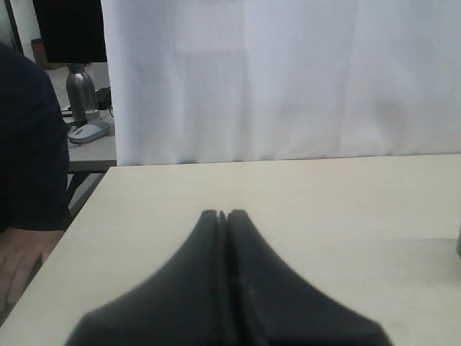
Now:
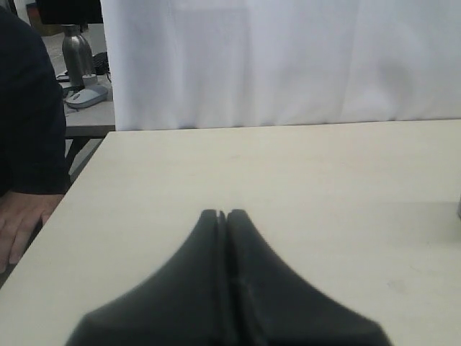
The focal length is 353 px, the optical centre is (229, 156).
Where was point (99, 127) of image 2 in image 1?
[100, 162]
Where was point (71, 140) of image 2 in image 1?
[72, 175]
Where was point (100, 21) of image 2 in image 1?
[104, 60]
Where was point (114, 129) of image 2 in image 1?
[115, 164]
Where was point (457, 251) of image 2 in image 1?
[457, 290]
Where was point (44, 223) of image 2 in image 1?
[44, 260]
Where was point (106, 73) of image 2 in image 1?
[109, 108]
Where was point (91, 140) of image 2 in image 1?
[91, 174]
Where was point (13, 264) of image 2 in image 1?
[12, 303]
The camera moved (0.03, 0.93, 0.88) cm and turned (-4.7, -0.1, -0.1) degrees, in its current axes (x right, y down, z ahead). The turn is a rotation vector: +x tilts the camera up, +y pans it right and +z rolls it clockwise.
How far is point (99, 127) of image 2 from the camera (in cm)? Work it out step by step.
Same point in image 1: (100, 162)
Lens distortion: small
Without the rotation = (100, 162) rotated by (4.7, 0.1, 0.1) degrees = (100, 133)
Disparity in y = 133 - 127 = 6 px, too small to triangulate
Estimated depth: about 70.7 cm
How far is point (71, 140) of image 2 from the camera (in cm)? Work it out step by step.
Same point in image 1: (72, 175)
Lens distortion: small
Without the rotation = (72, 175) rotated by (4.7, 0.1, 0.1) degrees = (73, 146)
Disparity in y = 146 - 140 = 6 px, too small to triangulate
Estimated depth: about 74.6 cm
